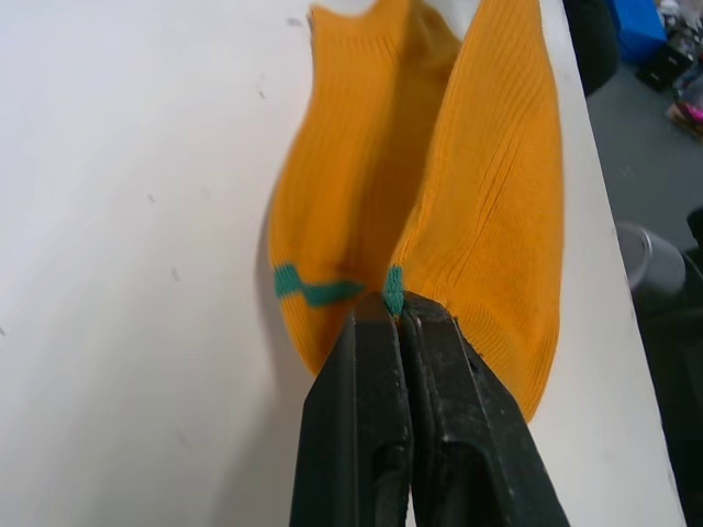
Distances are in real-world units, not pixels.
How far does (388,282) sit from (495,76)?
0.079 m

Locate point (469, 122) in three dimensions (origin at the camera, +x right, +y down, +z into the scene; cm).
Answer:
(3.4, -4.1, 12.6)

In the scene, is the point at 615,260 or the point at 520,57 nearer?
the point at 520,57

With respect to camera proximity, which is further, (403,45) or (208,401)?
(403,45)

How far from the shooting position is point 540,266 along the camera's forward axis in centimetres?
13.7

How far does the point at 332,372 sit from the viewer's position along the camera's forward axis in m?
0.068

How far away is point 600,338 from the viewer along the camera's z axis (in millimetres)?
159

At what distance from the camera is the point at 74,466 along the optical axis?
0.325 ft

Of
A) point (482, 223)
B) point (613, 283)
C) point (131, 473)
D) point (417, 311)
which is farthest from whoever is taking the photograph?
point (613, 283)

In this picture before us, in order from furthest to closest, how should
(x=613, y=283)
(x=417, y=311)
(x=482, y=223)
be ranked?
(x=613, y=283) → (x=482, y=223) → (x=417, y=311)

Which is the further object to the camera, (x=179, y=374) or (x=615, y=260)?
(x=615, y=260)

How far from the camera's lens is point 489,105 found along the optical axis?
0.425 ft

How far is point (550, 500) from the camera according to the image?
53mm

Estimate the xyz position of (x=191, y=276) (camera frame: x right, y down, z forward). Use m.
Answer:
(-0.048, 0.004, 0.129)

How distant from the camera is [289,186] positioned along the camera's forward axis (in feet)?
0.498

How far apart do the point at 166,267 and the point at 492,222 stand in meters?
0.099

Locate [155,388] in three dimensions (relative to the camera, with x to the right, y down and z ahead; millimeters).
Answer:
(-51, 32, 112)

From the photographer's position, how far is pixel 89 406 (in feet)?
0.347

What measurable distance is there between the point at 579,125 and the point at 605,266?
0.096m

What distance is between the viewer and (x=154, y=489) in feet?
0.331

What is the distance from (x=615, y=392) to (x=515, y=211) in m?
0.076
